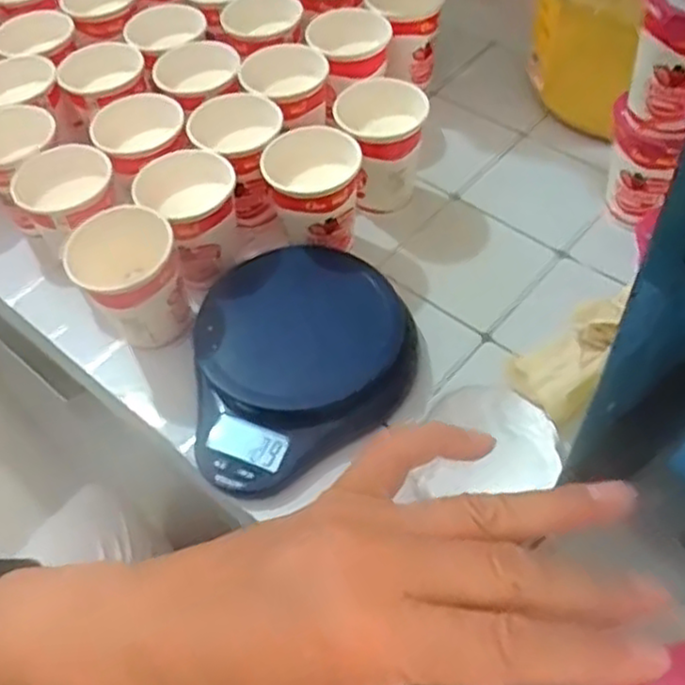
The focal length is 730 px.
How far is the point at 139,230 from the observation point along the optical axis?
18.48 inches

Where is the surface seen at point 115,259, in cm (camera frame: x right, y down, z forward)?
(-14.3, -5.2, 46.2)

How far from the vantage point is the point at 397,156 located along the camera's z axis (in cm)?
53.8

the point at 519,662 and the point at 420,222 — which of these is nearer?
the point at 519,662

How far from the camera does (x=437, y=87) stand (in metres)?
0.688

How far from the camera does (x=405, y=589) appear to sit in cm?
21.4

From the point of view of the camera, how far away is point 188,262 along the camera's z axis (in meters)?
0.517

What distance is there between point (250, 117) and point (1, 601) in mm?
404

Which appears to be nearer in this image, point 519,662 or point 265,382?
point 519,662

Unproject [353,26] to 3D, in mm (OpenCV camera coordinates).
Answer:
(9, -264, 614)

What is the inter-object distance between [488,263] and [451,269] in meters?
0.029

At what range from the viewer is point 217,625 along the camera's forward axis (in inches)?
8.57

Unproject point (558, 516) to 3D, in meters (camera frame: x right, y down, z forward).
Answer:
(0.071, 0.057, 0.240)

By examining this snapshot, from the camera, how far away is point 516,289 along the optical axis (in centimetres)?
53.6

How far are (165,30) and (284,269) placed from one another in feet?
0.877

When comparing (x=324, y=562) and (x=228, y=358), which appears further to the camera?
(x=228, y=358)

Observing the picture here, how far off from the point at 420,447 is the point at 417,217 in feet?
1.167

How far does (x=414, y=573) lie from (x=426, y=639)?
1.8 cm

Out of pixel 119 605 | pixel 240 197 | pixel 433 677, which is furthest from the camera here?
pixel 240 197

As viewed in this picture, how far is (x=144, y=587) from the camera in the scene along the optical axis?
24.3 centimetres

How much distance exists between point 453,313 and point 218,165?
19.5cm

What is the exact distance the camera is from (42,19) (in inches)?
25.16

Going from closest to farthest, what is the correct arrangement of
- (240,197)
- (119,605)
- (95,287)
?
(119,605) → (95,287) → (240,197)
